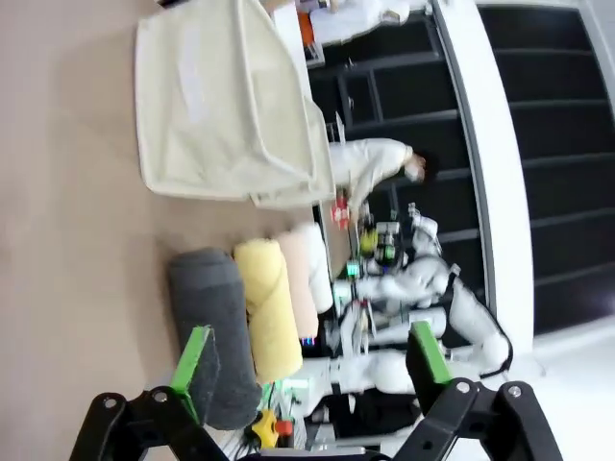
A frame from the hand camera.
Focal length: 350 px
Distance to the spot at [540, 226] exceeds distance to the spot at [135, 326] by how much (metres)?
Answer: About 3.50m further away.
closer to camera: the spot at [523, 373] or the spot at [560, 321]?
Answer: The closer one is the spot at [523, 373].
Distance of the spot at [575, 45] relative to the spot at [248, 206] (metres)?
Answer: I'd say 5.37m.
Estimate how far from the lens the spot at [248, 206] is. Use metres.
Answer: Around 0.63m.
